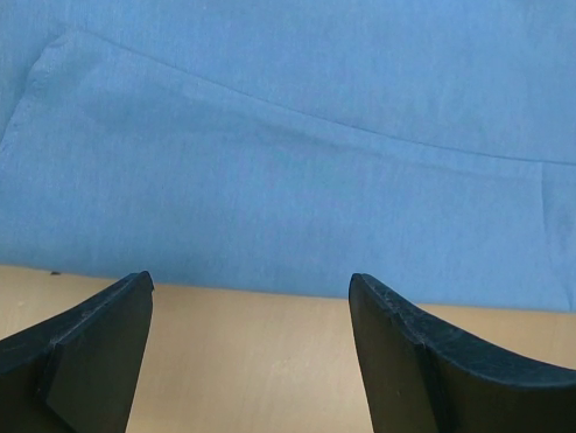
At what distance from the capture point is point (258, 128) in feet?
0.733

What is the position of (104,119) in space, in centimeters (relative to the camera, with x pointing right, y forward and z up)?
(-8.1, 20.0, 4.3)

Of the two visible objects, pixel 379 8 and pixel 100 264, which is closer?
pixel 100 264

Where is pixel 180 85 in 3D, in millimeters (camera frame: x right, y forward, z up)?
(-50, 212, 61)

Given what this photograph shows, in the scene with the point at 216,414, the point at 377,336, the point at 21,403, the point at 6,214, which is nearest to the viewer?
the point at 21,403

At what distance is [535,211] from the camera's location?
271 mm

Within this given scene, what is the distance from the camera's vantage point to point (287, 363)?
0.236 m

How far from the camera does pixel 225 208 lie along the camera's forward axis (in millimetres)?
219

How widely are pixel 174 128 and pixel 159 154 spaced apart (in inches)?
0.55

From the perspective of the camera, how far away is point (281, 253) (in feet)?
0.749

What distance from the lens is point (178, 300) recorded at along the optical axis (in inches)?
8.66

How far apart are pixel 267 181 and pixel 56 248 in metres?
0.101

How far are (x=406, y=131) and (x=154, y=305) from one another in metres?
0.158

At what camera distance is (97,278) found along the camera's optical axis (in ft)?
0.689

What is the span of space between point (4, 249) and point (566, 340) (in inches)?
12.50

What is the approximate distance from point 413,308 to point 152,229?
0.443ft

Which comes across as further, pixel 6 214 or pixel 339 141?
pixel 339 141

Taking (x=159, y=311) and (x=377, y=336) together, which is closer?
(x=377, y=336)

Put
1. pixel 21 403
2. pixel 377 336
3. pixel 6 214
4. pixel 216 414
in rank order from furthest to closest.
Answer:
pixel 216 414
pixel 6 214
pixel 377 336
pixel 21 403

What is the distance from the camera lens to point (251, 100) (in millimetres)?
222

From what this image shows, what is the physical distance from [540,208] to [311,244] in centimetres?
14.2

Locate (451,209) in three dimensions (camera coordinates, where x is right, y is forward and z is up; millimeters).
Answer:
(90, 255, 4)

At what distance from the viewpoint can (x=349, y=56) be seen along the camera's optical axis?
238 mm
